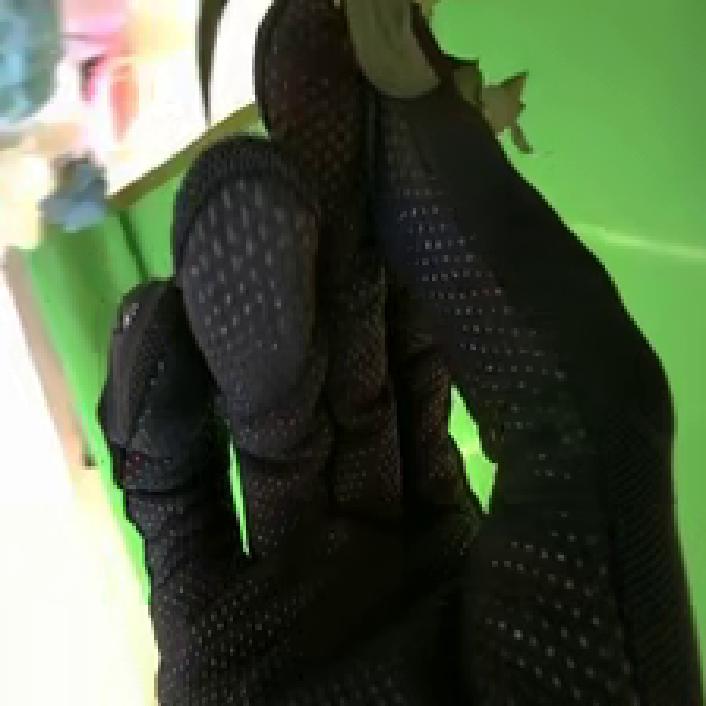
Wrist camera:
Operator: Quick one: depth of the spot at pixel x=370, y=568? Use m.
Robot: 0.084 meters
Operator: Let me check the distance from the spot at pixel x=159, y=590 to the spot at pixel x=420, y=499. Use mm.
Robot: 73 millimeters
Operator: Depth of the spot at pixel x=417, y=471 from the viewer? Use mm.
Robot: 105 millimeters
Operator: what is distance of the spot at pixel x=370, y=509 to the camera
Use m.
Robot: 0.092 meters
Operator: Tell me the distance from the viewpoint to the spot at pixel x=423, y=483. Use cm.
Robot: 10.5 centimeters
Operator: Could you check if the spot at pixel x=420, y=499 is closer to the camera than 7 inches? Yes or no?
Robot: yes
